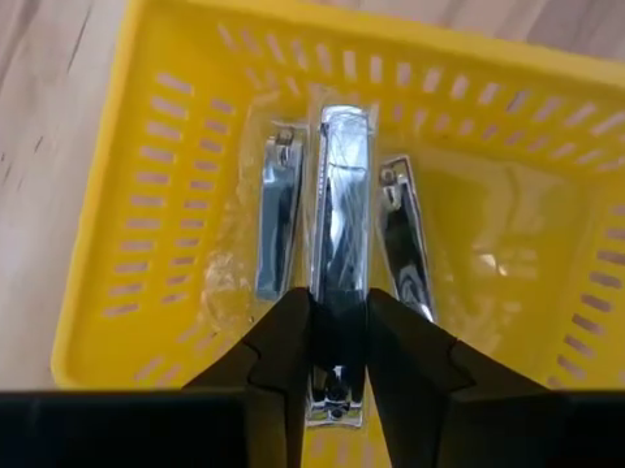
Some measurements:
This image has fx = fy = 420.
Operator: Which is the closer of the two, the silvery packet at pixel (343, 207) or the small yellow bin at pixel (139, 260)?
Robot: The silvery packet
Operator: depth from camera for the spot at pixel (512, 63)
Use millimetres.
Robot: About 87 millimetres
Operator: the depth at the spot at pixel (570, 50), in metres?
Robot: About 0.136 metres
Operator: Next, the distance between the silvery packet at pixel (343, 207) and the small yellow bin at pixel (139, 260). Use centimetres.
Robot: About 6.8 centimetres
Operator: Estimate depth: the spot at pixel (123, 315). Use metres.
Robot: About 0.128 metres
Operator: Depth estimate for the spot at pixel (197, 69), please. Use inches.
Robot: About 4.8 inches
